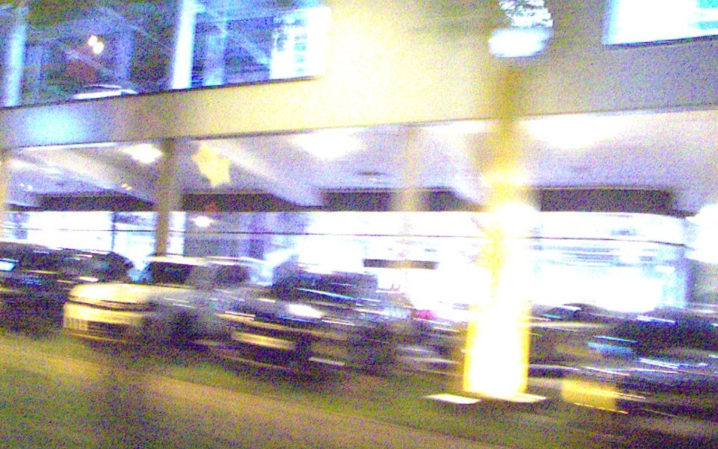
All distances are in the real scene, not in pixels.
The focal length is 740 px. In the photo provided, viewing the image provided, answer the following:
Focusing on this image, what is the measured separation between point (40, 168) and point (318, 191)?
9.62 metres

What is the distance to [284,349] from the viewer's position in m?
9.61

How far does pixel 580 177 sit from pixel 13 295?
1485 cm

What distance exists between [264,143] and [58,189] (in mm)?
13577

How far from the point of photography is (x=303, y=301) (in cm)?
1084

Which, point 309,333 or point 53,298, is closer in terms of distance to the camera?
point 309,333

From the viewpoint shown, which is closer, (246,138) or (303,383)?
(303,383)

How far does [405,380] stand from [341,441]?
5348 mm

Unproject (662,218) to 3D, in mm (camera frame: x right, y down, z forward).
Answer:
(10120, -111, 26229)

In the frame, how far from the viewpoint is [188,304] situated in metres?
11.4

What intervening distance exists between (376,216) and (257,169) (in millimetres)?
8868

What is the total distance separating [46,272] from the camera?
13.0m

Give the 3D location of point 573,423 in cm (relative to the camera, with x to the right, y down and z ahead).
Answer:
(284, 255, 998)

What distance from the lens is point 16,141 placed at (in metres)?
19.1

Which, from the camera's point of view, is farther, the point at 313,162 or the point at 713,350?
the point at 313,162

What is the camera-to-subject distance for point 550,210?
22513mm

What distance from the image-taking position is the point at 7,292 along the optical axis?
11.9 metres

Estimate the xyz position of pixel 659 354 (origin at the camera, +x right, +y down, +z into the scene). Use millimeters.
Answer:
(3364, 1426, 8608)

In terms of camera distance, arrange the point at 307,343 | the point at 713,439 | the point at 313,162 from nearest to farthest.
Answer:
the point at 713,439 < the point at 307,343 < the point at 313,162

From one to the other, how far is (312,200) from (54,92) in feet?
63.2

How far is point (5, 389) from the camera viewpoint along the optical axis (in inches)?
172

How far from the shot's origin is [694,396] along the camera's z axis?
23.7 feet

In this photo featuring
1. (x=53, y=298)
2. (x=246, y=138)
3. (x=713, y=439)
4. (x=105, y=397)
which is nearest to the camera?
(x=105, y=397)
